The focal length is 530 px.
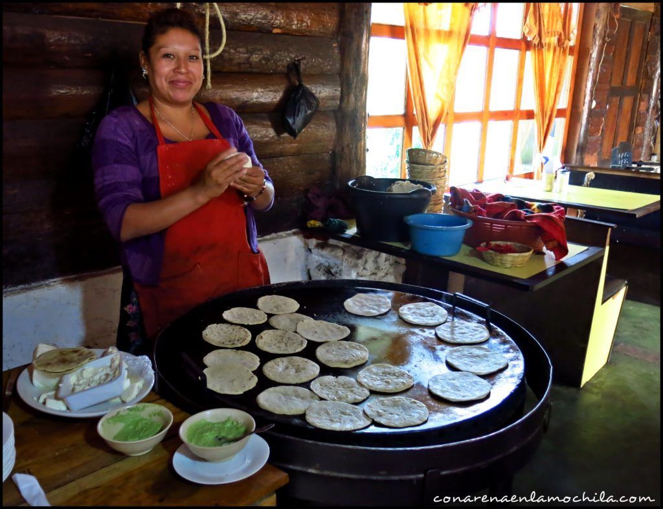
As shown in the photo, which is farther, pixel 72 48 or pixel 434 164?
pixel 434 164

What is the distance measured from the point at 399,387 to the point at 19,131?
2069mm

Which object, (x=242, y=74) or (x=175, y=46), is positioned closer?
(x=175, y=46)

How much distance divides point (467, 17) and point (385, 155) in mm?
1521

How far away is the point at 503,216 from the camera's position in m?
3.17

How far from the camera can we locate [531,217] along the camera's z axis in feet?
10.2

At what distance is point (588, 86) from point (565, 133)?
71cm

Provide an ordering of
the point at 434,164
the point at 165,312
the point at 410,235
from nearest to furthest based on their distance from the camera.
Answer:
the point at 165,312 → the point at 410,235 → the point at 434,164

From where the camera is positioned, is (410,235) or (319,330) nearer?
(319,330)

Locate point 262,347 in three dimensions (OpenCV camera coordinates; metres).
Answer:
(-0.27, 0.36, 2.05)

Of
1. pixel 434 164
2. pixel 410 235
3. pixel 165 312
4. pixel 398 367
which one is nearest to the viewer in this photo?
pixel 398 367

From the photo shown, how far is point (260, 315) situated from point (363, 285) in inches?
21.8

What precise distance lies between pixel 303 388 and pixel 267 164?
80.5 inches

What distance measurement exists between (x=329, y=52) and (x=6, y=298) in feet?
8.07

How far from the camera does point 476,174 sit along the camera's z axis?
662cm

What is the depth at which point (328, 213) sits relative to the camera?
12.5 feet

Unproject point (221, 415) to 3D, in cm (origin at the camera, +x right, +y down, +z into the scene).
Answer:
(-29, 42, 138)

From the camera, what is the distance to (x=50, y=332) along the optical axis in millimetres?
2754

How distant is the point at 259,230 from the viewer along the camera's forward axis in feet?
11.8

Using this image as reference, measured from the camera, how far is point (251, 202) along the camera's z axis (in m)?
2.46

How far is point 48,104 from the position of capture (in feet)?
8.19

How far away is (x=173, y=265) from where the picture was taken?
2.27 m

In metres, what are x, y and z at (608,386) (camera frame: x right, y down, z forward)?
(1.97, 0.93, 3.76)
